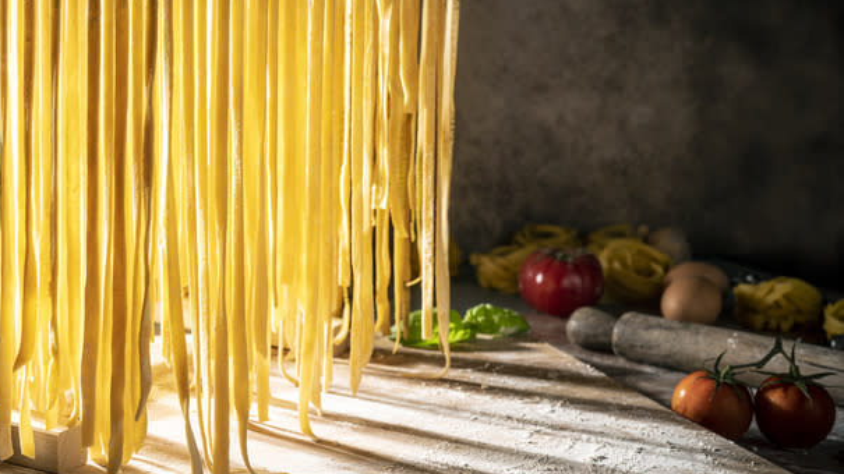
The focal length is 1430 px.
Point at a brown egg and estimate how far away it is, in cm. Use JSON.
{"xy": [699, 272], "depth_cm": 117.1}
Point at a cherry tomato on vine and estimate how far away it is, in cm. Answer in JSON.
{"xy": [713, 403], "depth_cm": 83.0}
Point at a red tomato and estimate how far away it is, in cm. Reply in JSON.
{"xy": [561, 280], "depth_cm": 113.5}
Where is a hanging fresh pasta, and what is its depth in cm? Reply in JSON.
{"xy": [154, 149], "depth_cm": 66.1}
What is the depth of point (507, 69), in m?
1.41
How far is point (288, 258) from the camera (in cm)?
73.5
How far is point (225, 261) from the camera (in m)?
0.68
